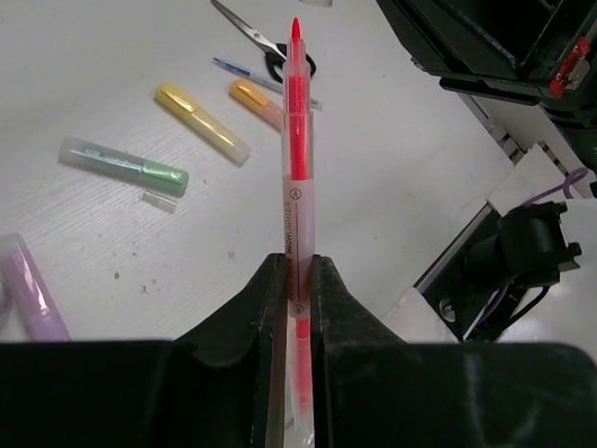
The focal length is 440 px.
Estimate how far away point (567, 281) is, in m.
0.653
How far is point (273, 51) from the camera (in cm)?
55.9
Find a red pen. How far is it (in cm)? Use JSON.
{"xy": [298, 189], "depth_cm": 13.2}
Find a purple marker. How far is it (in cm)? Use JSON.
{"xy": [26, 287], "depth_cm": 34.7}
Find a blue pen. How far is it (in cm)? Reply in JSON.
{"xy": [228, 65], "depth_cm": 52.6}
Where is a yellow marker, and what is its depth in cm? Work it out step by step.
Location: (168, 93)
Opposite edges: (159, 88), (246, 157)
Size in pixels = √((246 − 159)² + (157 − 88)²) = 111 px
Physical size ≈ 11.6 cm
Distance from the camera = focal length × physical size ÷ size in pixels = 440 × 11.6 ÷ 111 = 46.0 cm
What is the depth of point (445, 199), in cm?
60.8
